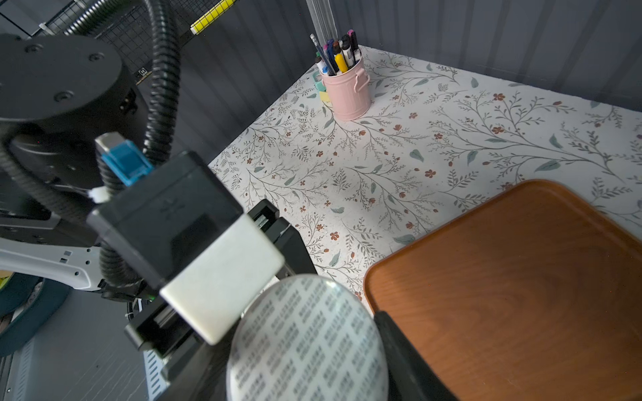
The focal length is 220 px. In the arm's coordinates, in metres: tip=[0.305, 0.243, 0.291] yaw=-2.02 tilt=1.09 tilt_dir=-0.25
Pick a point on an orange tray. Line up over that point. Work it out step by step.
Orange tray: at (511, 295)
Where the gripper would land: (312, 325)
Error right in the picture ≈ 0.166 m
Error up in the picture ≈ 0.054 m
Picture right, in the arm's axes = (cos(yaw), sin(yaw)) = (cos(-2.02), sin(-2.02)) = (-0.434, -0.901)
Picture up, in the arm's axes = (-sin(yaw), cos(yaw)) = (0.901, -0.434)
Move = error right * picture right + error up * picture up = 0.166 * (-0.434, -0.901) + 0.054 * (0.901, -0.434) = (-0.023, -0.173) m
New position = tip + move = (0.305, 0.243) + (-0.023, -0.173) = (0.282, 0.070) m
Length of the move = sqrt((-0.023)^2 + (-0.173)^2) = 0.175 m
Lined up before the move (within 0.02 m)? 0.175 >= 0.02, so no
